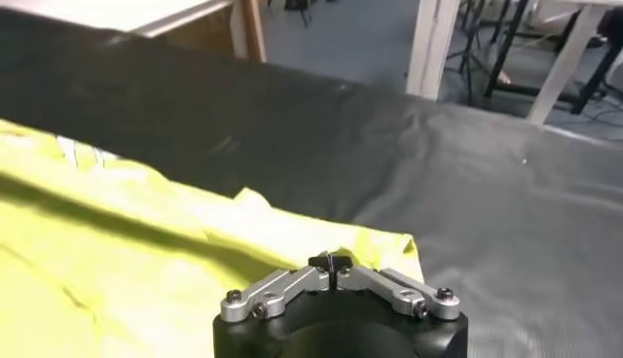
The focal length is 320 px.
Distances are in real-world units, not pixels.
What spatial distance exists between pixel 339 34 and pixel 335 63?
630mm

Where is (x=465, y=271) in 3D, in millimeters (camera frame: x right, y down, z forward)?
(138, 79, 289)

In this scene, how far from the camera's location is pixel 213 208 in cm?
30.0

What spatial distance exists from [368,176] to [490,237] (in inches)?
5.59

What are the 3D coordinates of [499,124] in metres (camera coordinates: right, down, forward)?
(0.267, -0.087, 0.454)

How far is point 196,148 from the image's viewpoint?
42.7cm

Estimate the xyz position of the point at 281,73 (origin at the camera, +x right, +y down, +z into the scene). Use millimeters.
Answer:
(-56, -200, 576)

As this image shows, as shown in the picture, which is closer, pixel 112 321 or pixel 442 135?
pixel 112 321

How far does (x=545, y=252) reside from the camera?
30.1 centimetres

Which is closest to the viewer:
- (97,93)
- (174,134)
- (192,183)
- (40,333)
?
(40,333)

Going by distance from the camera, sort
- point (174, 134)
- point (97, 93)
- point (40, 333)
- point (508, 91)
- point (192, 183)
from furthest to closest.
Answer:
1. point (508, 91)
2. point (97, 93)
3. point (174, 134)
4. point (192, 183)
5. point (40, 333)

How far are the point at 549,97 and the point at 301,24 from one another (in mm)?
2551

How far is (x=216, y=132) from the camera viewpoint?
17.78 inches

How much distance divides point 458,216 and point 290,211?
17.6 cm

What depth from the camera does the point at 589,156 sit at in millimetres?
400

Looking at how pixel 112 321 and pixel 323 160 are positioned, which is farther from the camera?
pixel 323 160

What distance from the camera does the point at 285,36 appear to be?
2.961m

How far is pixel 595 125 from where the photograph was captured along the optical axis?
1842 mm

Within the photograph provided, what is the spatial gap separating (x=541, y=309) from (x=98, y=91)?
0.676 m

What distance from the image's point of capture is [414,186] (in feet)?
1.204

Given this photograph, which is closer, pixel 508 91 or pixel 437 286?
pixel 437 286

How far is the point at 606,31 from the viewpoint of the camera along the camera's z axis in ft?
8.517

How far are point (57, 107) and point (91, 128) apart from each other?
0.359ft
